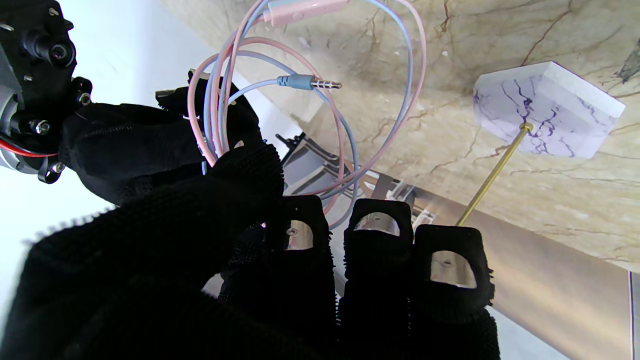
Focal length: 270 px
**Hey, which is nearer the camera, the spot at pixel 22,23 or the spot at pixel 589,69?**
The spot at pixel 22,23.

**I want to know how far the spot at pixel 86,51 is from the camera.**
119.8 cm.

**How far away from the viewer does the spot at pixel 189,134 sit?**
14.4 cm.

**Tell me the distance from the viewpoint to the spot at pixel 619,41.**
13.7 cm.

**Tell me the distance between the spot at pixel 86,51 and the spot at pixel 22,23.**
146.4 cm.

